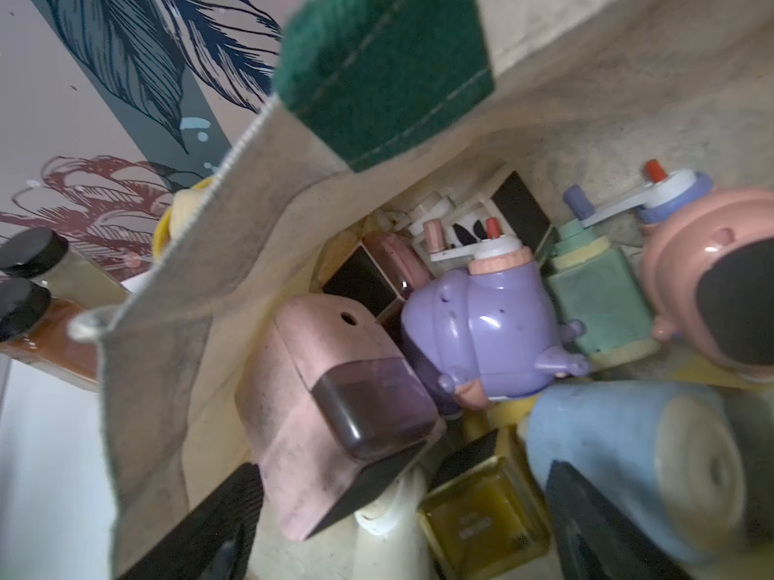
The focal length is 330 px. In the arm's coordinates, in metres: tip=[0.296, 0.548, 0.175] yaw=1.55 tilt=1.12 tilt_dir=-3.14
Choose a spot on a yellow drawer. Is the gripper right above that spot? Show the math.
Yellow drawer: at (482, 508)
Where the gripper would land: (415, 511)
Gap right in the image ≈ 0.030 m
Gap up in the image ≈ 0.001 m
Image right, in the arm's axes = (cos(yaw), sin(yaw)) = (cos(1.55), sin(1.55)) = (0.021, 1.000)
Image up, in the arm's axes = (-sin(yaw), cos(yaw)) = (-1.000, 0.021)
Move = gap right * image right + gap up * image up = 0.030 * (0.021, 1.000) + 0.001 * (-1.000, 0.021) = (0.000, 0.030) m
Target = tip + move = (0.296, 0.548) + (0.000, 0.030) = (0.296, 0.578) m
Length of the move = sqrt(0.000^2 + 0.030^2) = 0.030 m
Lined up (within 0.02 m)? 0.030 >= 0.02, so no
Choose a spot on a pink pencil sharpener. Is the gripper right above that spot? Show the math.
Pink pencil sharpener: at (314, 387)
Where the gripper would land: (415, 511)
Gap right in the image ≈ -0.037 m
Gap up in the image ≈ 0.032 m
Image right, in the arm's axes = (cos(yaw), sin(yaw)) = (cos(1.55), sin(1.55)) = (0.021, 1.000)
Image up, in the arm's axes = (-sin(yaw), cos(yaw)) = (-1.000, 0.021)
Move = gap right * image right + gap up * image up = -0.037 * (0.021, 1.000) + 0.032 * (-1.000, 0.021) = (-0.033, -0.036) m
Target = tip + move = (0.296, 0.548) + (-0.033, -0.036) = (0.263, 0.512) m
Length of the move = sqrt((-0.033)^2 + (-0.036)^2) = 0.049 m
Lined up (within 0.02 m)? 0.049 >= 0.02, so no
